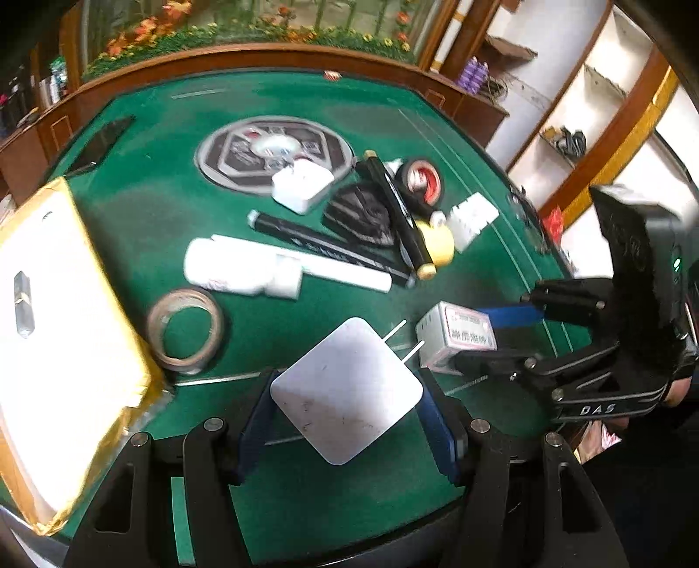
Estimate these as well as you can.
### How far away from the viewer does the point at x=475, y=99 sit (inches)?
~40.3 inches

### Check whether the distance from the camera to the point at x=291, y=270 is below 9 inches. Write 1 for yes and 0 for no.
1

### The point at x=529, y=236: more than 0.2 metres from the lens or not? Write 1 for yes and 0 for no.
1

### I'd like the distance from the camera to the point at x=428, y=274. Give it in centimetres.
~19.1 centimetres

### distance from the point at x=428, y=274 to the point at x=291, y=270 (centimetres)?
~9.9 centimetres

